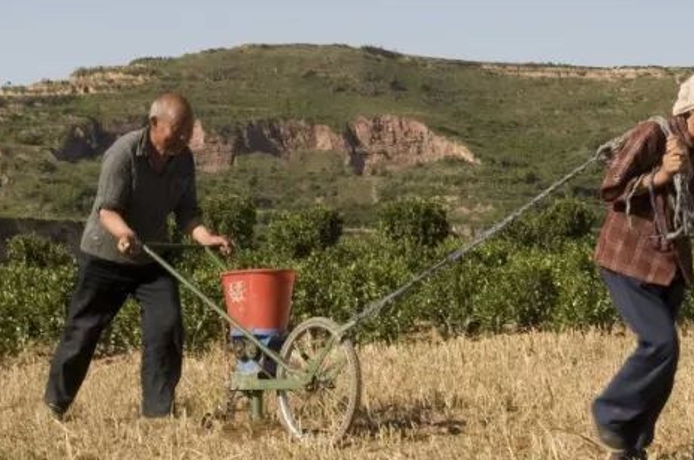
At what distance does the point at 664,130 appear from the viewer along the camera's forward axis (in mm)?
7512

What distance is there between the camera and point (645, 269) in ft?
24.9

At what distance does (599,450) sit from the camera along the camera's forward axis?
8274mm

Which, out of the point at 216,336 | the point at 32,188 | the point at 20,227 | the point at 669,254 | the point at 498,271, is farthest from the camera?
the point at 32,188

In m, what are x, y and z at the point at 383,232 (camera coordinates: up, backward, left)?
(-0.06, -46.22, -1.03)

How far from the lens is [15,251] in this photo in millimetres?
33289

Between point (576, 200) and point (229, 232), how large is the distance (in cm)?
1342

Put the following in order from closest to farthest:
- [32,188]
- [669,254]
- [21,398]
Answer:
[669,254], [21,398], [32,188]

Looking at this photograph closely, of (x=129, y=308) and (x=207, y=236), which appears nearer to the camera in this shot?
(x=207, y=236)

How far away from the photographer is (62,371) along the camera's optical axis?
10.0 m

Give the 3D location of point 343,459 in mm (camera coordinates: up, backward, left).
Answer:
(-1116, -8173, 12)

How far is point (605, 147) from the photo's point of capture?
770 cm

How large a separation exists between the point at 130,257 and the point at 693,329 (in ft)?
35.9

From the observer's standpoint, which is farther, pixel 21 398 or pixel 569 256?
pixel 569 256

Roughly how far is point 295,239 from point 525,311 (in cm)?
1628

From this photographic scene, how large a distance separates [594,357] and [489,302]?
4605mm

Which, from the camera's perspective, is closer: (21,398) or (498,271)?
(21,398)

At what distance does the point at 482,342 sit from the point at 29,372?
4434 mm

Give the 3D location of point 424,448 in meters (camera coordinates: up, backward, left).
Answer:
(-1.13, -8.59, -0.40)

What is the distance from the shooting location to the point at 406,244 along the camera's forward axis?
26401 millimetres

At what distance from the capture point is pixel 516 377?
1197cm

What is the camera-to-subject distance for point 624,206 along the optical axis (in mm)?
7664

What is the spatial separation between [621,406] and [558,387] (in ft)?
11.9
